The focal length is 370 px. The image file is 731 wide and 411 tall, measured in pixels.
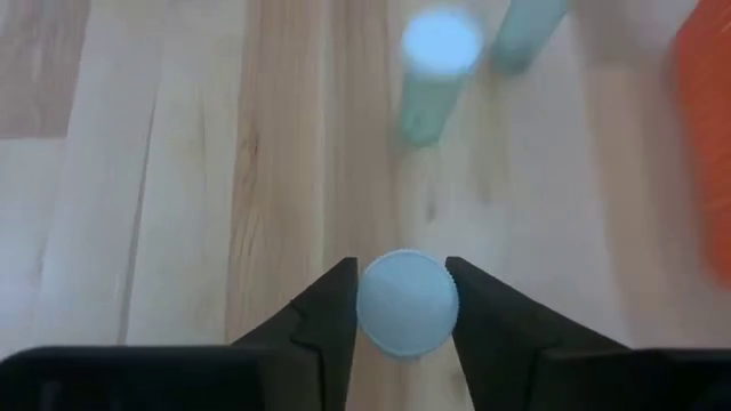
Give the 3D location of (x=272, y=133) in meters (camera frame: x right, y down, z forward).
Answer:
(-0.047, -0.037, 0.186)

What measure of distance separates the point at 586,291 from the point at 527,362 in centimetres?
12.7

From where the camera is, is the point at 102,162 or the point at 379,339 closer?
the point at 379,339

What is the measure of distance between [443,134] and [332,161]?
0.057 meters

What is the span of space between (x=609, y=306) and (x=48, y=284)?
0.839ft

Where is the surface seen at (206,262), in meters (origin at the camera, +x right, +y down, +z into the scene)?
(-0.075, 0.026, 0.172)

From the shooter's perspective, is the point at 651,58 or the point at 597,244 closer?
the point at 597,244

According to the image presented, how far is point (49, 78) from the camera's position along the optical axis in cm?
19.5

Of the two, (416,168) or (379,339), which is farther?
(416,168)

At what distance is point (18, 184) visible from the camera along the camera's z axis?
181 millimetres

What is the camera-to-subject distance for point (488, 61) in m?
0.193

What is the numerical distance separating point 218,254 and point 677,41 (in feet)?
0.780

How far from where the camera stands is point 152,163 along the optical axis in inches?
7.23

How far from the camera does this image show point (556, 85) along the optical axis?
189mm

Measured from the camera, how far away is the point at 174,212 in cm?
17.7

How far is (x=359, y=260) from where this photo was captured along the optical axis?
17.0 cm

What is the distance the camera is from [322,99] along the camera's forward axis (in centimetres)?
19.0

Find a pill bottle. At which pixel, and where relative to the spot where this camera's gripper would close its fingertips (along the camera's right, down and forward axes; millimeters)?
[408, 303], offset (0, 6, -15)
